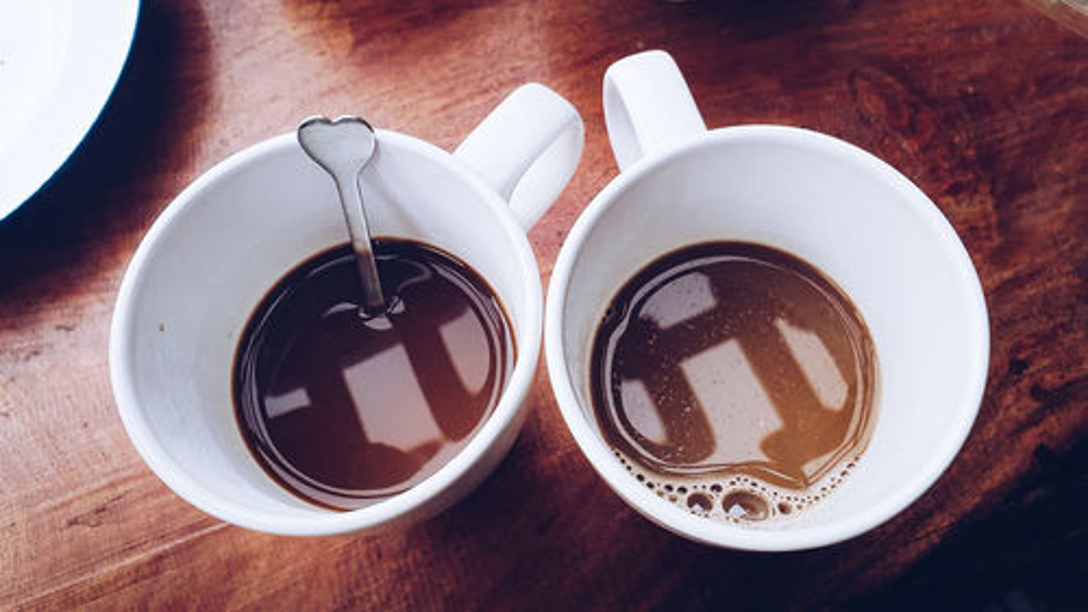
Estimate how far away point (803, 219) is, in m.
0.223
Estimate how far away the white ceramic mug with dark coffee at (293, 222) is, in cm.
22.7
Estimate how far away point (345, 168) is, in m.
0.226
